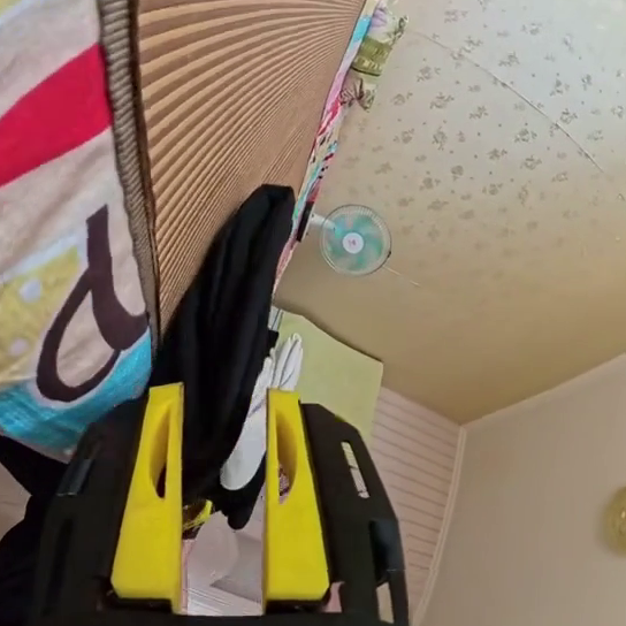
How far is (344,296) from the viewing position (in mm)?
2646

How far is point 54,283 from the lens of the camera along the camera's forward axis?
8.8 centimetres

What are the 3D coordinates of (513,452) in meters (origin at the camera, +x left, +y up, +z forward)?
(-2.028, -1.180, 2.731)

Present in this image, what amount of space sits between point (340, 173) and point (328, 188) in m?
0.127

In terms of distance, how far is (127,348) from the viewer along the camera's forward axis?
0.516ft

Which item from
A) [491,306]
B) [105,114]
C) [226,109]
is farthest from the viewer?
[491,306]

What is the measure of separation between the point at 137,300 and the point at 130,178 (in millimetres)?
69

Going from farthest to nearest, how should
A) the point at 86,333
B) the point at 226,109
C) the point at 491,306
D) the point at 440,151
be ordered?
the point at 491,306 → the point at 440,151 → the point at 226,109 → the point at 86,333

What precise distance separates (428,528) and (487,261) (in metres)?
2.625

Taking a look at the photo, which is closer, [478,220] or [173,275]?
[173,275]

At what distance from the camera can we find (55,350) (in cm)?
10.0

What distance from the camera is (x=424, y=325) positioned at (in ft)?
8.681

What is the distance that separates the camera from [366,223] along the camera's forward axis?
1811 mm

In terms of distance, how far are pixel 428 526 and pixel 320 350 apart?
2.180 m

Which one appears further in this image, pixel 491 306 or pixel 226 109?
pixel 491 306

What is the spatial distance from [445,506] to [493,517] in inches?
24.90

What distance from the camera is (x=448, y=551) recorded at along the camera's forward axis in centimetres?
270.4

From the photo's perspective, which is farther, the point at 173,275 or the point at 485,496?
the point at 485,496

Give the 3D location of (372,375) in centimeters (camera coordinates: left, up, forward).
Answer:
(-56.6, -56.4, 303.9)

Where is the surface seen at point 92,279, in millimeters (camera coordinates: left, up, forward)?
(84, 18, 109)

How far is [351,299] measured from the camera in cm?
266.0

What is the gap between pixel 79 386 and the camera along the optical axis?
0.125 metres

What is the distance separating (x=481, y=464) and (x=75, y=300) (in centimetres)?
380.6
